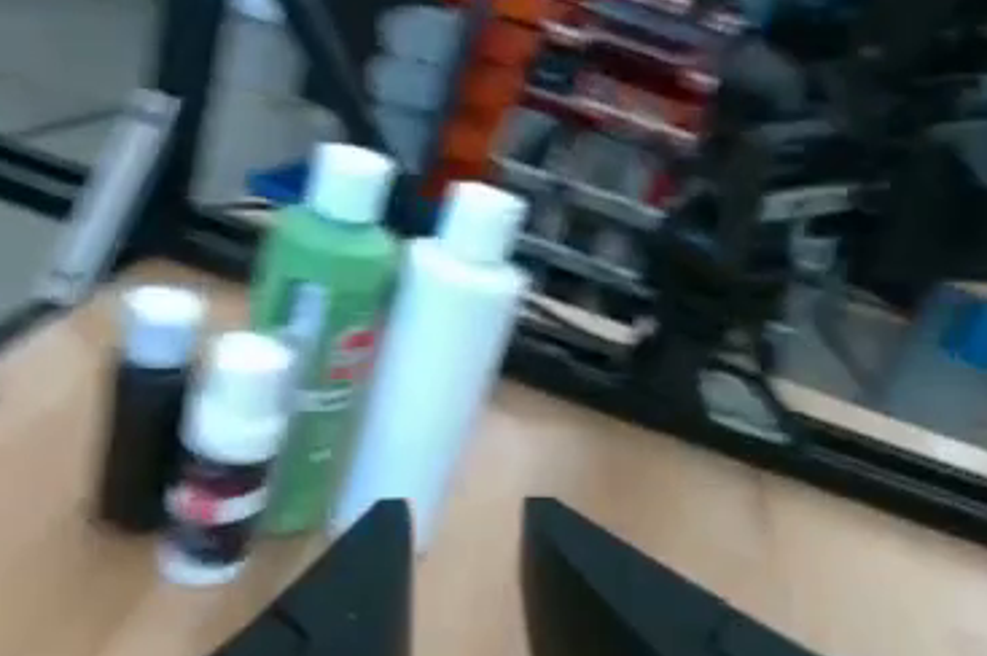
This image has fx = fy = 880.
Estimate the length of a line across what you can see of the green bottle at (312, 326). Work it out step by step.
True size ≈ 16.1 cm
Opposite edges: (263, 527), (356, 149)
Size in pixels = √((356 - 263)² + (527 - 149)²) = 389 px
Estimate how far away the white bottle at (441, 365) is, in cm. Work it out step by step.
True size ≈ 4.8 cm
Opposite edges: (380, 349), (494, 380)
Size in pixels = √((494 - 380)² + (380 - 349)²) = 118 px
Distance from the camera = focal length · true size / size in pixels = 880 · 4.8 / 118 = 35.8 cm
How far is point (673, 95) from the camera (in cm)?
200.6
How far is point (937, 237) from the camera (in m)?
0.32
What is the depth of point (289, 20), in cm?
52.2
